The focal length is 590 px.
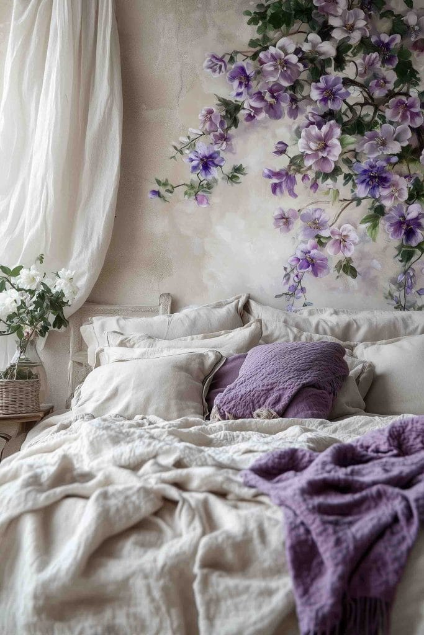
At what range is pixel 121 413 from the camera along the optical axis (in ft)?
7.18

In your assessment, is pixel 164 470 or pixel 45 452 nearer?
pixel 164 470

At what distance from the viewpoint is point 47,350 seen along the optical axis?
10.1 ft

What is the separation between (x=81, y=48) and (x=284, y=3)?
1.08 metres

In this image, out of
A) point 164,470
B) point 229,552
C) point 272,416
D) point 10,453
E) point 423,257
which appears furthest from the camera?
point 423,257

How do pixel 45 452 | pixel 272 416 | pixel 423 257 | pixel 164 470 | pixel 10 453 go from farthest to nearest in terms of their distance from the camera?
pixel 423 257 > pixel 10 453 > pixel 272 416 > pixel 45 452 > pixel 164 470

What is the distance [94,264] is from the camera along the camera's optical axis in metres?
3.01

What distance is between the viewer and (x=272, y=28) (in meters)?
3.07

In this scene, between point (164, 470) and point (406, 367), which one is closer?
point (164, 470)

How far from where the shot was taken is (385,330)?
9.00 ft

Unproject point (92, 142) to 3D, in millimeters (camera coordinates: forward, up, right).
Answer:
(3049, 909, -620)

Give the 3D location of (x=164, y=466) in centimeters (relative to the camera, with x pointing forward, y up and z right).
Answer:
(123, -31, -10)

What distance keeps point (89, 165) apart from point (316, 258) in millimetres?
1283

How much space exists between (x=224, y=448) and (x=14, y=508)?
54cm

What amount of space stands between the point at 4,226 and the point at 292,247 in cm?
148

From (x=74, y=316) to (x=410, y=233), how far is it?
5.91ft

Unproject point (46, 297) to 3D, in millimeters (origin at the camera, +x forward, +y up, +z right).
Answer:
(2713, 93, -764)

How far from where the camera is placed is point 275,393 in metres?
2.07

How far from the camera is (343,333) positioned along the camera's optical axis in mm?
2760

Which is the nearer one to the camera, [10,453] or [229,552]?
[229,552]

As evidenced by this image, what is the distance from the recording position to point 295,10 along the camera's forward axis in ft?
9.93

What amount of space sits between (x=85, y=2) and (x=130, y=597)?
3023mm

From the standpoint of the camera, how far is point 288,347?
2.29 meters
